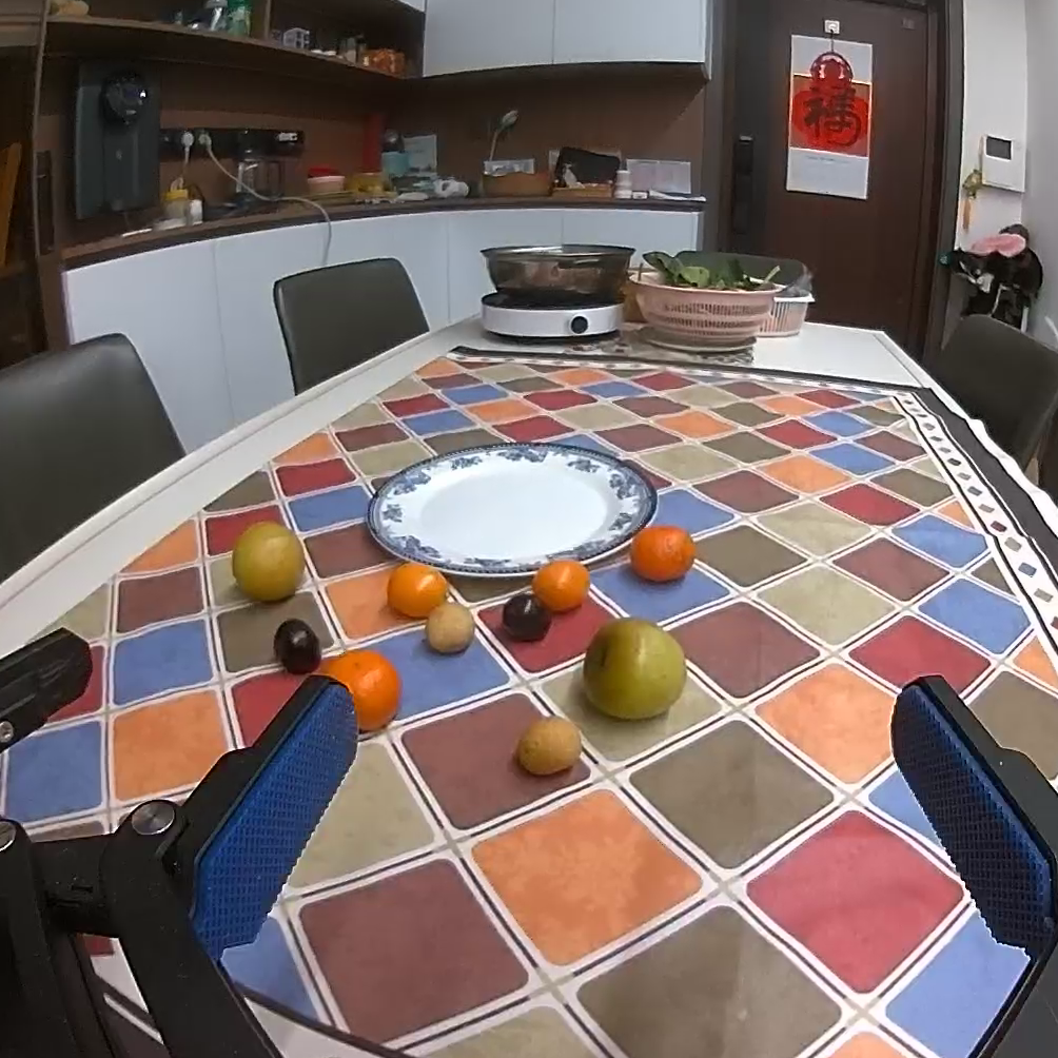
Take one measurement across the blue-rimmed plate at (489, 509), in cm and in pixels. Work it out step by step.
Actual span ≈ 21.6 cm
Opposite edges: (367, 519), (656, 500)
Apparent span = √((656 - 367)² + (519 - 500)²) = 290 px
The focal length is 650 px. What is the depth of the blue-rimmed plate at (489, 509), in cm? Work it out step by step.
Depth = focal length × actual span / apparent span = 650 × 21.6 / 290 = 48.4 cm
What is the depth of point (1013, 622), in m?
0.372
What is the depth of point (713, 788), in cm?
26.3
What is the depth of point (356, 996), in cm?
15.9
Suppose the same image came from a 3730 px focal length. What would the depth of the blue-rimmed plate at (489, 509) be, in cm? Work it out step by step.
Depth = focal length × actual span / apparent span = 3730 × 21.6 / 290 = 277.8 cm
